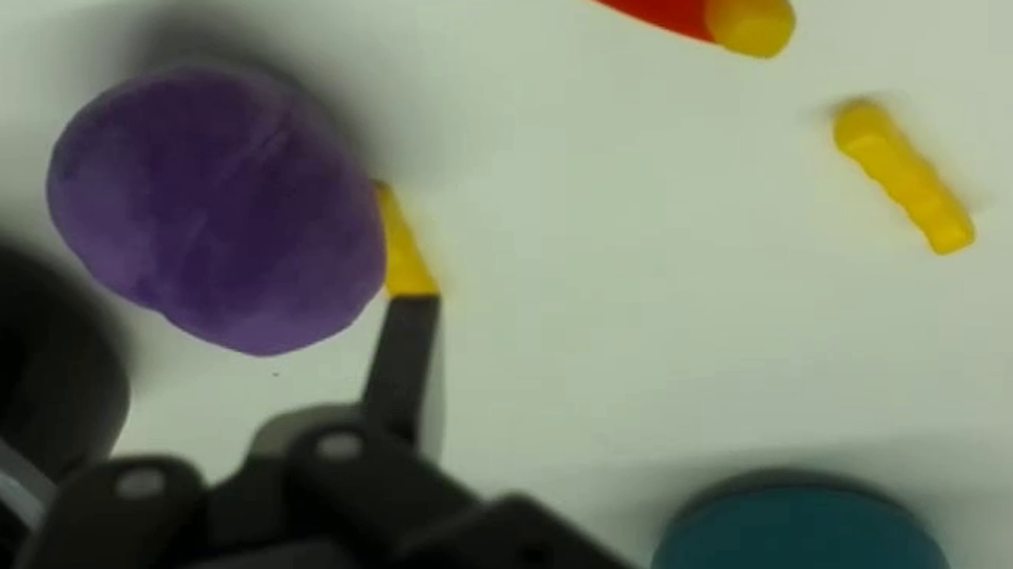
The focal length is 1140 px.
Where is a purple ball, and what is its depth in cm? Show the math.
Position in the image: (210, 185)
Edge pixels: (73, 119), (379, 285)
Size in the image = √((379 - 73)² + (285 - 119)²) = 348 px
Real size ≈ 8.5 cm
Distance from the camera = focal length · real size / size in the image = 1140 · 8.5 / 348 = 27.8 cm
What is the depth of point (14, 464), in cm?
30.5
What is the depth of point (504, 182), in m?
0.325
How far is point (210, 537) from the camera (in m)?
0.110
